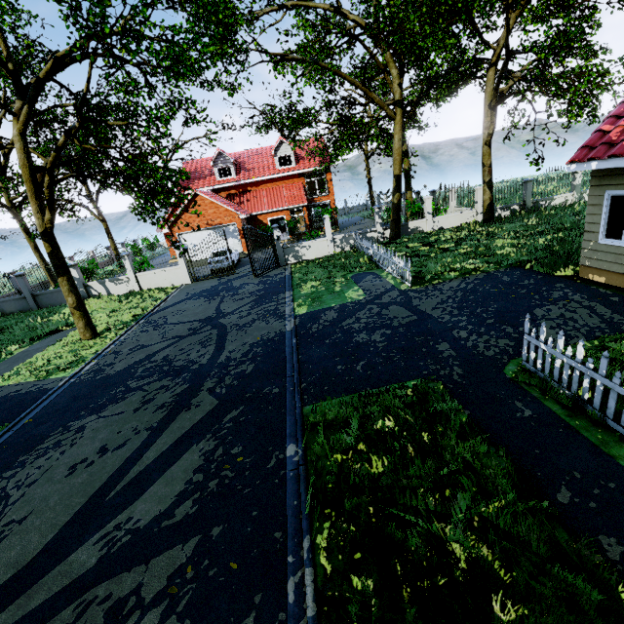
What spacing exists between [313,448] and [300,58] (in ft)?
56.9

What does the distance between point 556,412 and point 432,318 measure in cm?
421

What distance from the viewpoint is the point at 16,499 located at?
536cm

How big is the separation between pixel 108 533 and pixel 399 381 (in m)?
5.37

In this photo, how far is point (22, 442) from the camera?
22.7ft

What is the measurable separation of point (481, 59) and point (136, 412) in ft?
84.8

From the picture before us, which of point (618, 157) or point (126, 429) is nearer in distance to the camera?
point (126, 429)

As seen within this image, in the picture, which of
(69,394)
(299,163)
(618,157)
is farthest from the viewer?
(299,163)

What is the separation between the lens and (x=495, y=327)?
7.68 metres

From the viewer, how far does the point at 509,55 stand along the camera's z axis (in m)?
12.2

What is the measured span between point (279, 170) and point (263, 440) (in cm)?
3007

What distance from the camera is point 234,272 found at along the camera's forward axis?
20.4 metres

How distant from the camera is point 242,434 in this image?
5914 millimetres

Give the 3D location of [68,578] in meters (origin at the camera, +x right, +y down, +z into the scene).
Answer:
(-3.08, 3.38, 3.95)

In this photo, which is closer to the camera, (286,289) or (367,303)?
(367,303)

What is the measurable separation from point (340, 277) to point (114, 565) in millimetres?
12544

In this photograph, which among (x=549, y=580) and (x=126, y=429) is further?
(x=126, y=429)

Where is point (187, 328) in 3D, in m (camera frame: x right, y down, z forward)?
(-4.83, 0.63, 12.12)

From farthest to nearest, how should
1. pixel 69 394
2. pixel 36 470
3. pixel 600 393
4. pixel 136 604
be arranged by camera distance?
pixel 69 394 → pixel 36 470 → pixel 600 393 → pixel 136 604

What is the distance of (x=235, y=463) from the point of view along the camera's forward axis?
5.26 m

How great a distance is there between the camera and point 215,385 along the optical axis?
7738mm

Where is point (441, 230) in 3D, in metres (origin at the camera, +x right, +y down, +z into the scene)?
(8.19, -5.16, 19.78)

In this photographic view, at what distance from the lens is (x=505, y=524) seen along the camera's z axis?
11.5 ft
